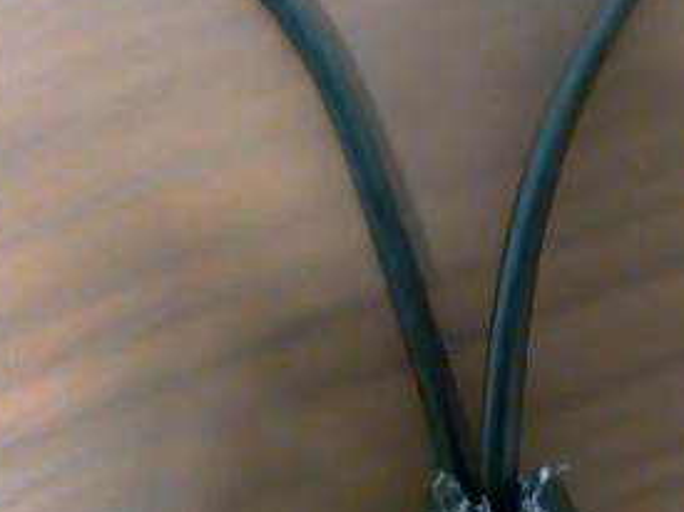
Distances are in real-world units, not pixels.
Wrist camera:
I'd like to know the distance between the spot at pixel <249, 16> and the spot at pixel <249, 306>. 1.6 inches
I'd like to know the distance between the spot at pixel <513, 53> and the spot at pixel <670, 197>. 1.2 inches
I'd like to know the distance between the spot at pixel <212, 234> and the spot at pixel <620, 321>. 2.2 inches
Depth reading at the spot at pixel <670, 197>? 4.2 inches
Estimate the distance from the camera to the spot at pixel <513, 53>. 4.5 inches
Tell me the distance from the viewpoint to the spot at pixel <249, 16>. 4.7 inches
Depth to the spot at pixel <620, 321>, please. 4.1 inches
